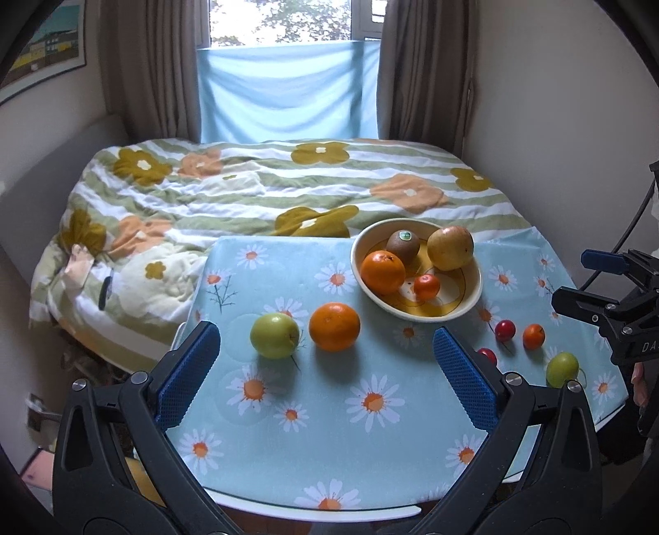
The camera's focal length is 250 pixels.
The range from the camera to the point at x=458, y=270 is 36.1 cm.
The range from the camera to the point at x=339, y=112 is 140.3 cm.
The range from the camera to the point at x=185, y=170 is 101.4 cm.
The range from the camera to the point at x=276, y=347 is 24.7 cm.
The range from the camera to the point at x=492, y=319 is 30.3 cm.
The range from the camera to the point at x=546, y=228 is 77.0 cm.
